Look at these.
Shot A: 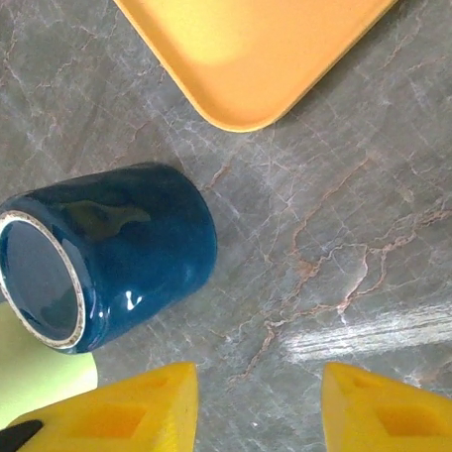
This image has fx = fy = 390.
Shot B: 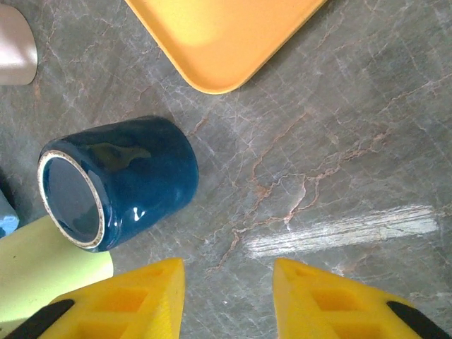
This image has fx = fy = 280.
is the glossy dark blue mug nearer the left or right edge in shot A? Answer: left
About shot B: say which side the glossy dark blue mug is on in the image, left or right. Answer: left
